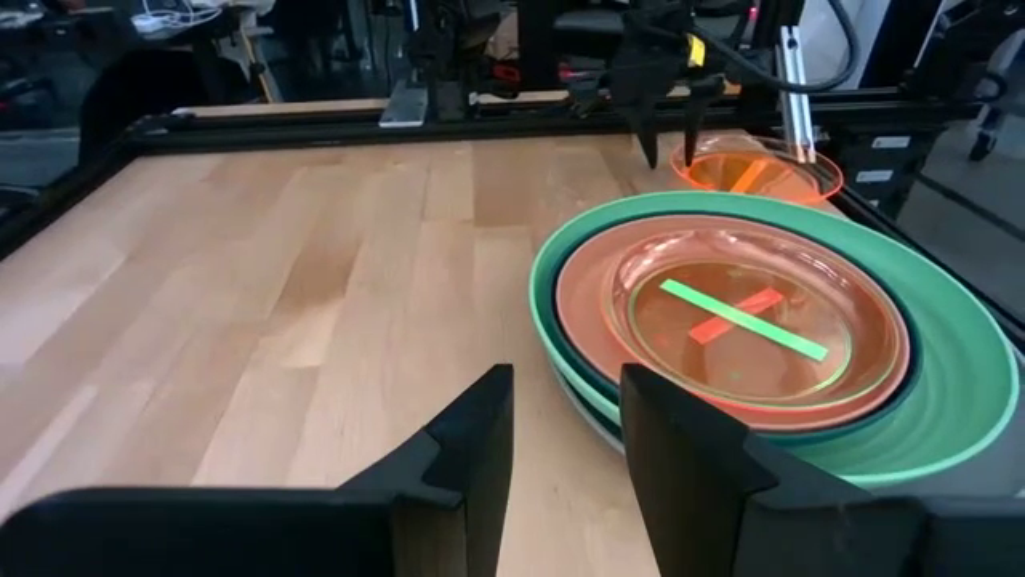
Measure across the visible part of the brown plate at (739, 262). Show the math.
True span: about 18.8 cm
Edge pixels: (567, 263), (903, 372)
Span in the image = sqrt((903 - 567)^2 + (372 - 263)^2) = 353 px
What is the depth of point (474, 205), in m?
0.492
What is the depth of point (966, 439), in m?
0.231
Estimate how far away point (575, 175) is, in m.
0.540
